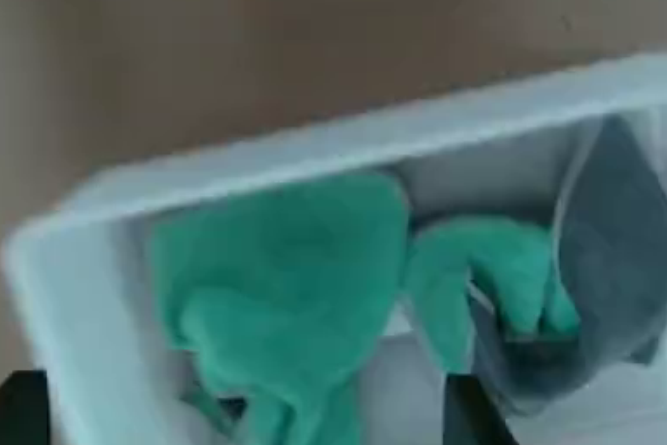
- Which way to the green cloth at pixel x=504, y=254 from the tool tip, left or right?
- right
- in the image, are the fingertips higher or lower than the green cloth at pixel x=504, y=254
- lower
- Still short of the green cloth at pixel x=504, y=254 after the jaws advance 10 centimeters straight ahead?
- yes
